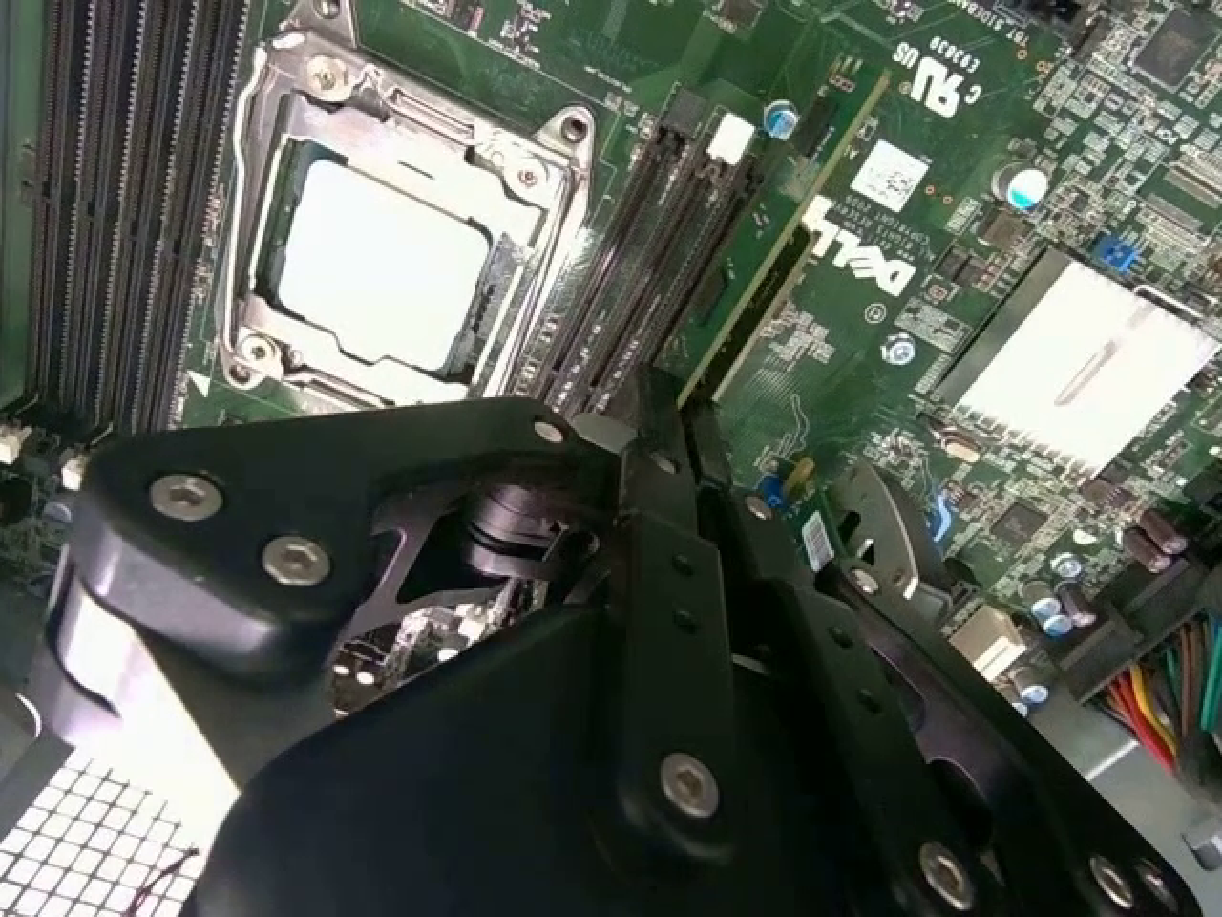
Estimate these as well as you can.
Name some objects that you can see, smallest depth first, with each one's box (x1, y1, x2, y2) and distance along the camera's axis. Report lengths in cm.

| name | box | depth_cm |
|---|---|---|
| cylindrical capacitor | [764, 99, 800, 141] | 15.5 |
| black RAM slot | [95, 2, 191, 418] | 15.7 |
| cylindrical capacitor | [993, 162, 1050, 212] | 15.8 |
| black RAM slot | [132, 4, 244, 432] | 16.6 |
| green computer motherboard | [0, 0, 1222, 613] | 17.3 |
| black RAM slot | [27, 2, 90, 395] | 19.1 |
| black RAM slot | [59, 0, 143, 424] | 19.6 |
| colored wire bundle | [1102, 619, 1222, 772] | 19.6 |
| cylindrical capacitor | [1138, 508, 1188, 556] | 20.0 |
| cylindrical capacitor | [758, 474, 787, 508] | 20.5 |
| cylindrical capacitor | [1121, 527, 1172, 573] | 20.6 |
| cylindrical capacitor | [1056, 583, 1098, 629] | 21.5 |
| cylindrical capacitor | [1020, 581, 1073, 638] | 21.6 |
| cylindrical capacitor | [1008, 667, 1050, 707] | 23.2 |

